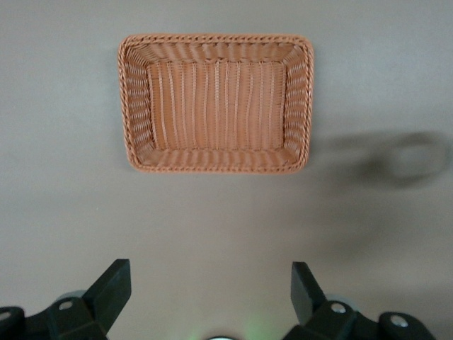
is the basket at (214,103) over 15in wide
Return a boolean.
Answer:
false
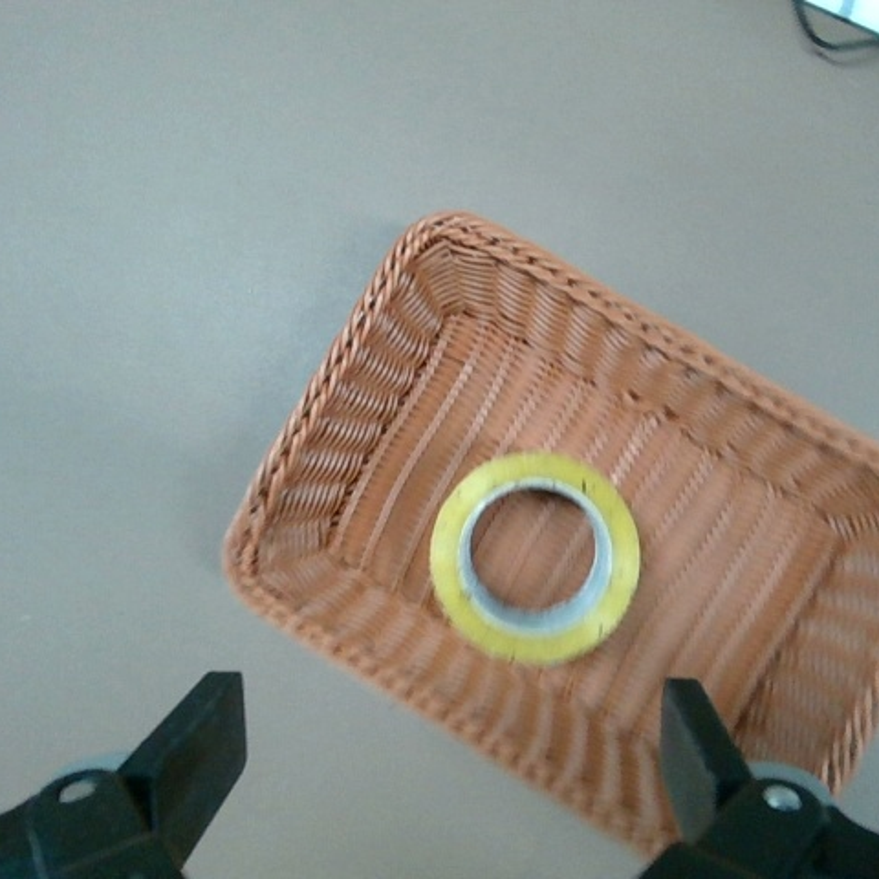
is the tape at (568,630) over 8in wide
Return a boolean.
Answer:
false
